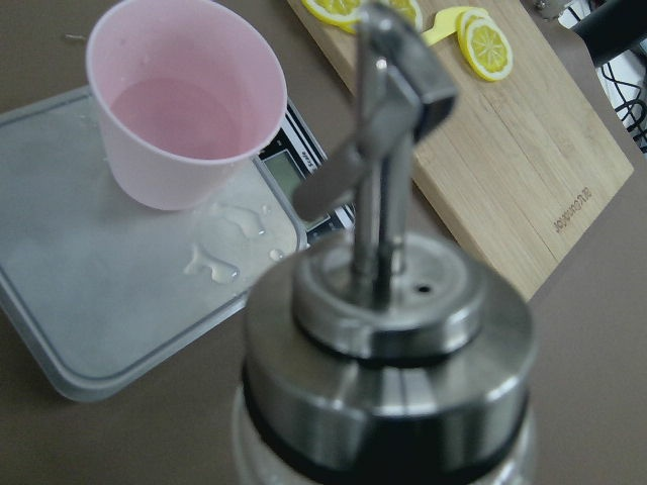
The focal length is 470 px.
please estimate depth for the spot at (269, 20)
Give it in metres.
Roughly 0.355m.
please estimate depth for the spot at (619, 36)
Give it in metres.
Roughly 0.613m.
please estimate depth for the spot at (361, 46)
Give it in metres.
Roughly 0.121m.
